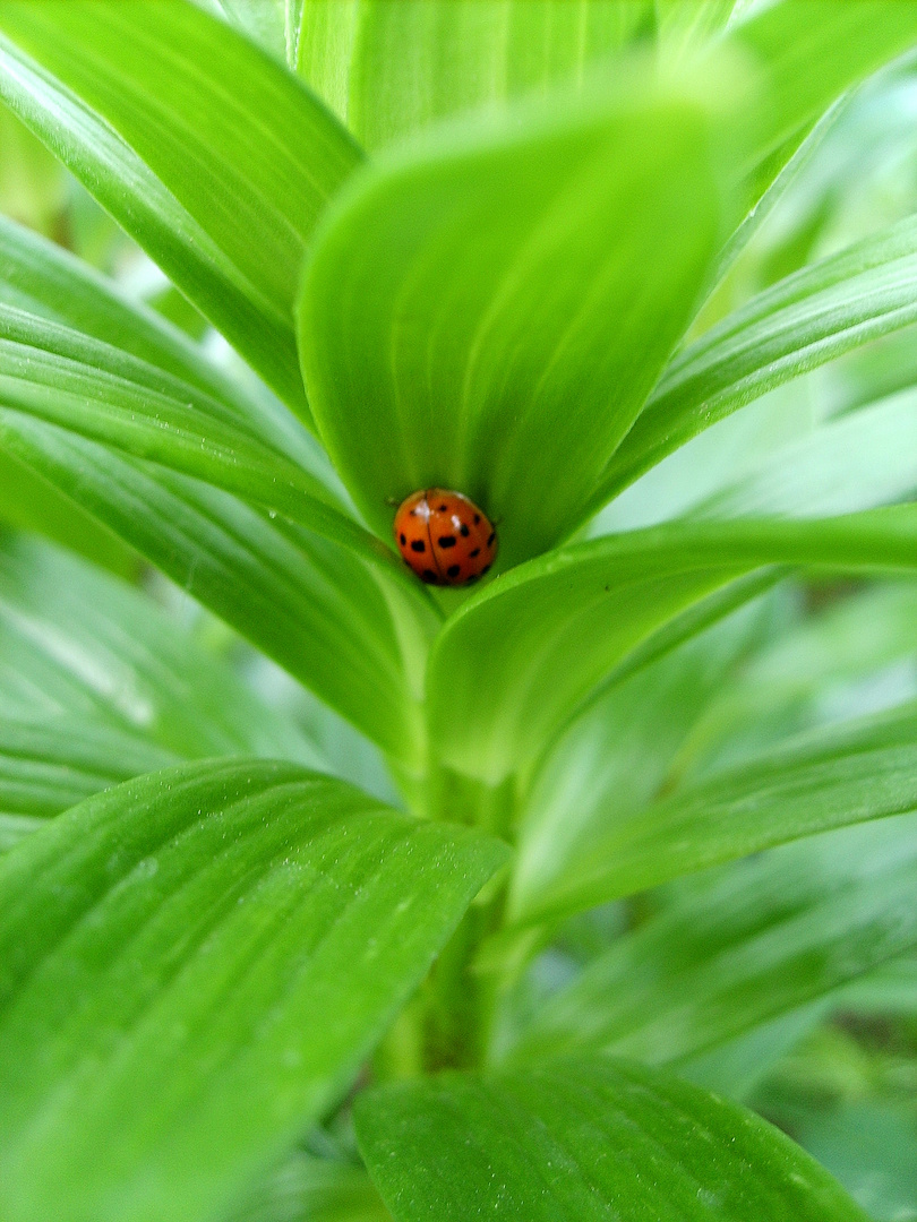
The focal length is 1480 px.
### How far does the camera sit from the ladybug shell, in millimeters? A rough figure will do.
About 81 millimeters.

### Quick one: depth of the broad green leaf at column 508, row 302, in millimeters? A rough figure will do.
Roughly 67 millimeters.

